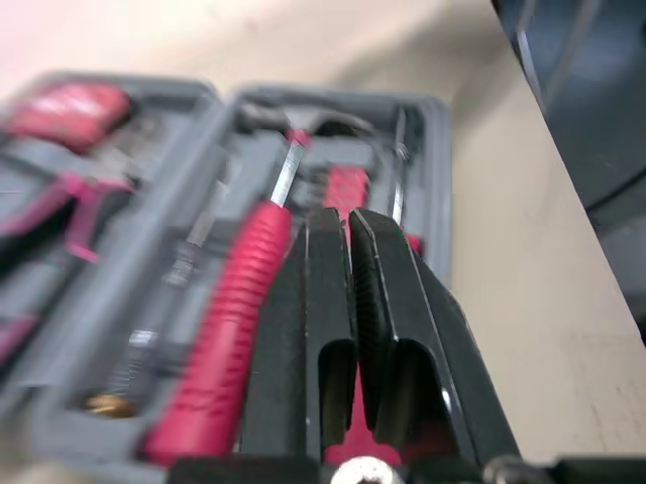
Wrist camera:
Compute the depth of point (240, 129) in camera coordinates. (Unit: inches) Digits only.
8.4
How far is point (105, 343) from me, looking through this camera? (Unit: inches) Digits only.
5.6
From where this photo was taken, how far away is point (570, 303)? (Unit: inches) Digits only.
6.3
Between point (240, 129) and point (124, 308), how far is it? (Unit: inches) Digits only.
4.4
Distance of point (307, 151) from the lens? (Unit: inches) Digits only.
7.8
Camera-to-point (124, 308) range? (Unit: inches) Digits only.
5.9
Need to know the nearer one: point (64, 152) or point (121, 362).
point (121, 362)
